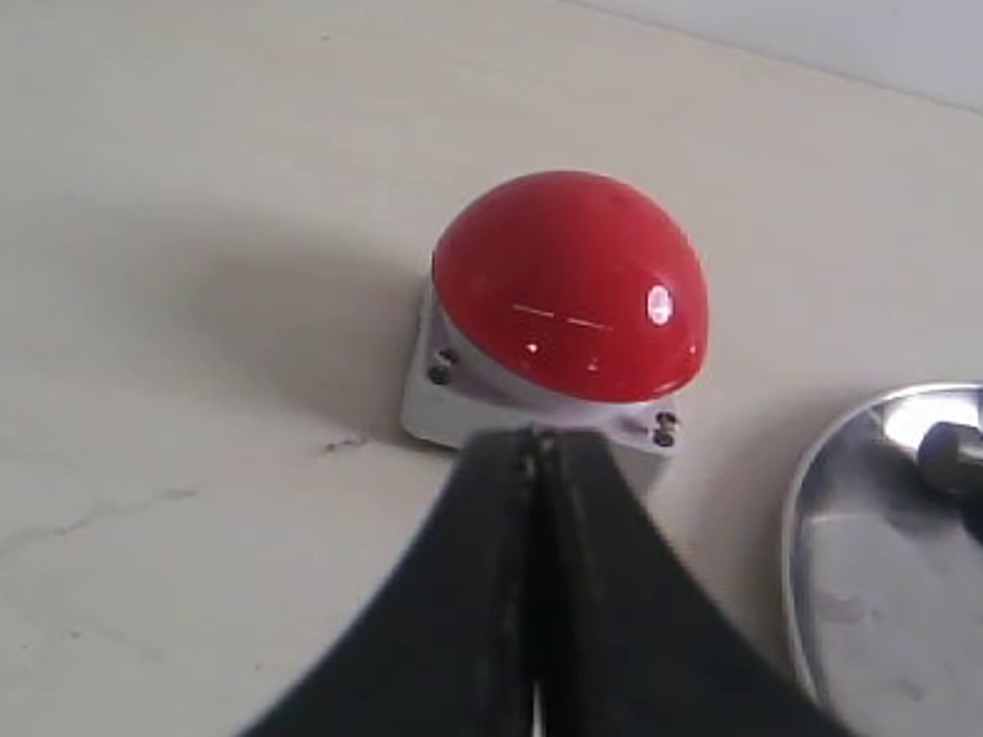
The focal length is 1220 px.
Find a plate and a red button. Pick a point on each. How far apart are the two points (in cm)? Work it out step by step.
Plate: pixel (882, 621), depth ≈ 36.6 cm
Red button: pixel (569, 286), depth ≈ 34.9 cm
Difference in the image plane ≈ 13.7 cm
Depth difference = 36.6 − 34.9 = 1.7 cm
Distance = √(difference in the image plane² + depth difference²) = √(13.7² + 1.7²) = 13.8 cm
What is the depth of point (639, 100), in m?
0.608
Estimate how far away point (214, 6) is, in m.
0.568
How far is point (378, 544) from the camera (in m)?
0.345
